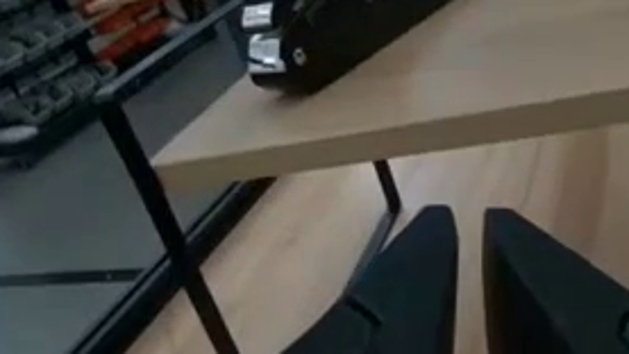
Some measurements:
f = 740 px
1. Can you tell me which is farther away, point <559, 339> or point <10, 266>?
point <10, 266>
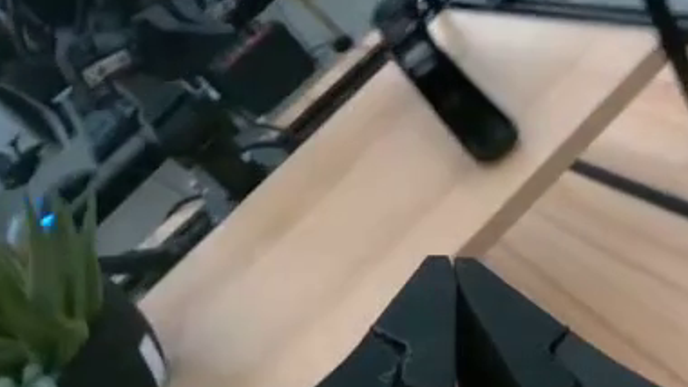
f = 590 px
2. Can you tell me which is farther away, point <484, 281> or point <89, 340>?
point <89, 340>
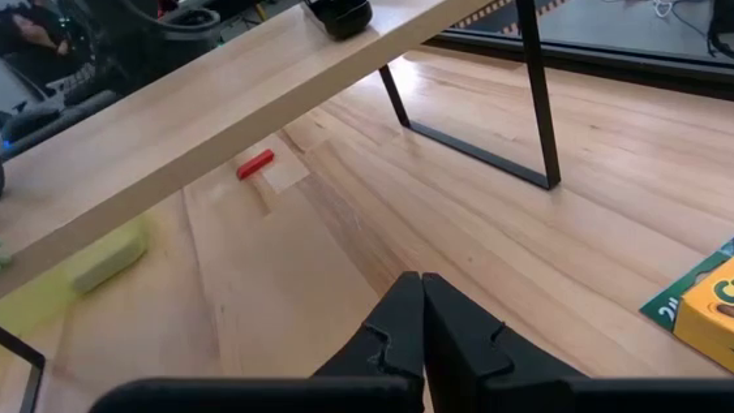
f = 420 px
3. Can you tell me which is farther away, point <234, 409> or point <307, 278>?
point <307, 278>
